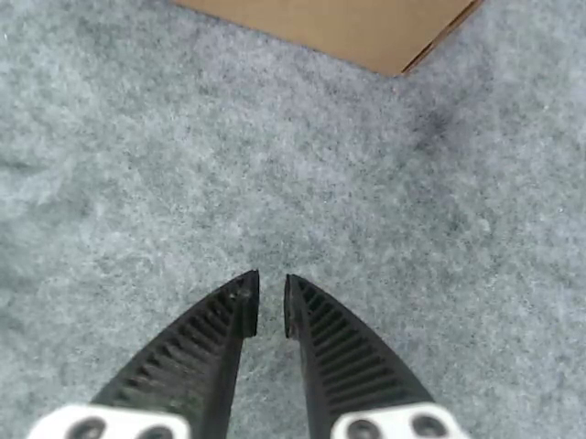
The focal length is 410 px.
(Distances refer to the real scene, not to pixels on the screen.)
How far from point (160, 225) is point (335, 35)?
12.1 centimetres

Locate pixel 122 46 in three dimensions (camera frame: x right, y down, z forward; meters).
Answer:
(-0.079, -0.080, 0.198)

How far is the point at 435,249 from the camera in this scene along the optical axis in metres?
0.22

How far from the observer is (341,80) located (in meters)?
0.22

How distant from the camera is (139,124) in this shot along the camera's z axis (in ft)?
0.65

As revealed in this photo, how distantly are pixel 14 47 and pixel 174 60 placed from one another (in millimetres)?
71

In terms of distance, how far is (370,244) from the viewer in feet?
0.70

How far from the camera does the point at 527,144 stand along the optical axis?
0.23 meters

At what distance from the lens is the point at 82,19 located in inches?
7.72

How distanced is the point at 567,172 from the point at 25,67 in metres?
0.29

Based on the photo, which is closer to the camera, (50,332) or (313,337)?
(313,337)

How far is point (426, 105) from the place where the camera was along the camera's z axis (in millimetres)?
224

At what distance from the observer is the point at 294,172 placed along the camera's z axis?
0.685ft

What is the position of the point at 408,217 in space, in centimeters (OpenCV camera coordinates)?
(6.3, 0.1, 21.8)

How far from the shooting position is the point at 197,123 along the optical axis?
202mm

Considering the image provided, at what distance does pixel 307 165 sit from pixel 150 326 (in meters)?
0.11

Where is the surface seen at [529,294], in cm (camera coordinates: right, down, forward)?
(13.1, 4.4, 22.7)

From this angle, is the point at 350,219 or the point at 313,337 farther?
the point at 350,219

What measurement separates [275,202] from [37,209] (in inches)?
4.18

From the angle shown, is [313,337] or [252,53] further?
[252,53]

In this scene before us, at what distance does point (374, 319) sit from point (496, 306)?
0.07 m
